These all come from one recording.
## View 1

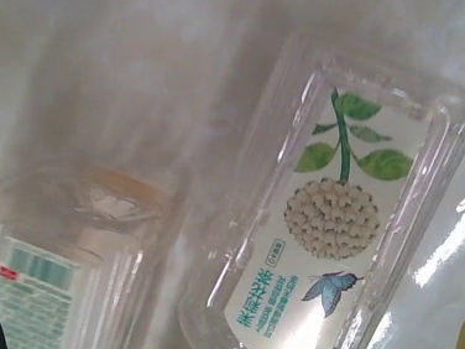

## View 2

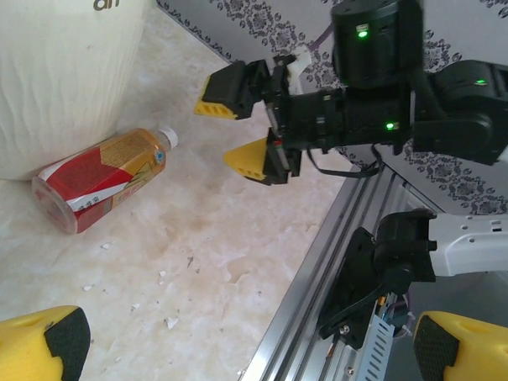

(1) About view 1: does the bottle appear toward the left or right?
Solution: right
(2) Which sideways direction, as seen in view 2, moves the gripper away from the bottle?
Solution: right
